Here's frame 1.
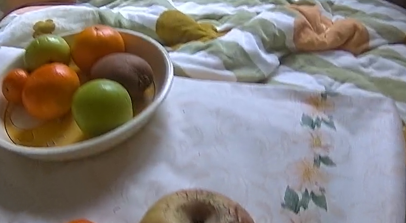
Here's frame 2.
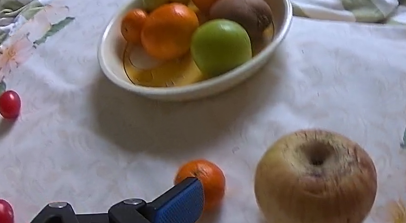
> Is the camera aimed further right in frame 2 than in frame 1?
no
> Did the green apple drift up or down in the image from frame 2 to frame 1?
down
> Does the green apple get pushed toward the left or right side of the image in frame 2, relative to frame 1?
right
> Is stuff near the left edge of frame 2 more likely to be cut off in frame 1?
yes
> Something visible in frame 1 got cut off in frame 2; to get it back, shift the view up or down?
up
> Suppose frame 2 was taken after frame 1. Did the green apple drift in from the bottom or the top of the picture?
the bottom
